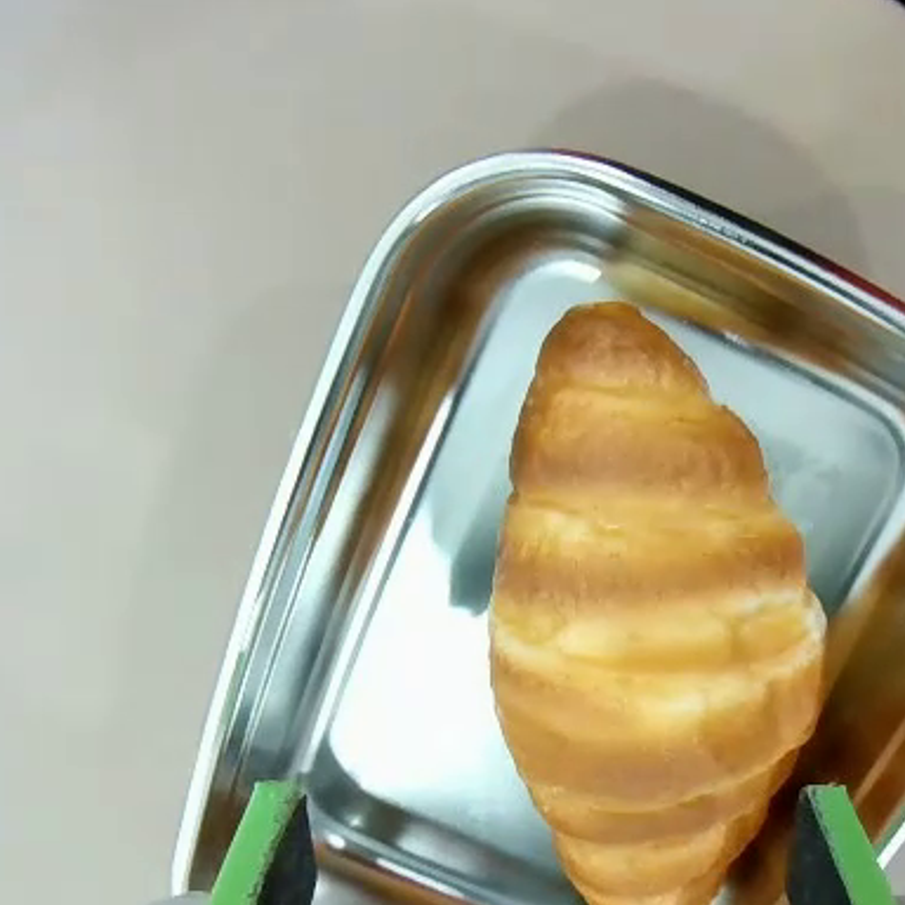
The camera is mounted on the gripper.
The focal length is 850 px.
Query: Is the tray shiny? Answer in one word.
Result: Yes
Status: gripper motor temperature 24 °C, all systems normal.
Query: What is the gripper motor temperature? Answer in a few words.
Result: 24 °C
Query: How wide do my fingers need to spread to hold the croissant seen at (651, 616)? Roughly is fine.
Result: Roughly 61 millimeters
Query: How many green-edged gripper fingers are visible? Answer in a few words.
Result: Two fingers
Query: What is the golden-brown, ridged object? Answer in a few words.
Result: A croissant
